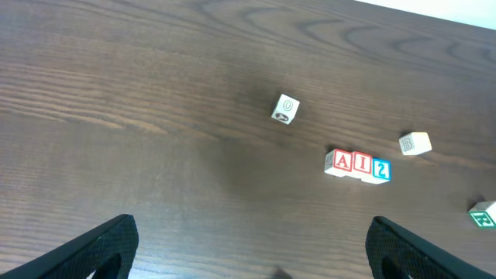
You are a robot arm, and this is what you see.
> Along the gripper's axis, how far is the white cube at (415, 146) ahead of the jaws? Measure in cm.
Roughly 28.1 centimetres.
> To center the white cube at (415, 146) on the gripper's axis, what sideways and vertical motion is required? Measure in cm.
26.2 centimetres right, 11.1 centimetres down.
